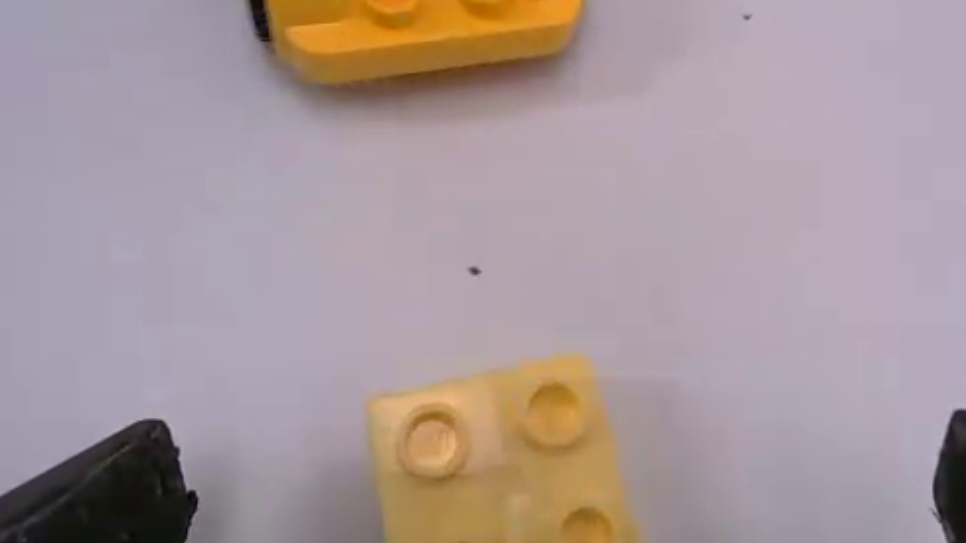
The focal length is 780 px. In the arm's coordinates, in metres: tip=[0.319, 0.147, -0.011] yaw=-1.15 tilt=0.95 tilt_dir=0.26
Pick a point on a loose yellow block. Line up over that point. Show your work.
Loose yellow block: at (516, 504)
Going straight down, the gripper lands at: (547, 469)
Offset right in the image ≈ -0.004 m
Offset up in the image ≈ -0.005 m
Image right, in the arm's axes = (cos(yaw), sin(yaw)) = (cos(-1.15), sin(-1.15)) = (0.408, -0.913)
Image up, in the arm's axes = (-sin(yaw), cos(yaw)) = (0.913, 0.408)
Move = offset right * image right + offset up * image up = -0.004 * (0.408, -0.913) + (-0.005) * (0.913, 0.408) = (-0.006, 0.002) m
Goal = tip + move = (0.319, 0.147) + (-0.006, 0.002) = (0.313, 0.149) m
Length of the move = sqrt((-0.006)^2 + 0.002^2) = 0.006 m
Lined up to begin with (within 0.02 m)? 0.006 < 0.02, so yes
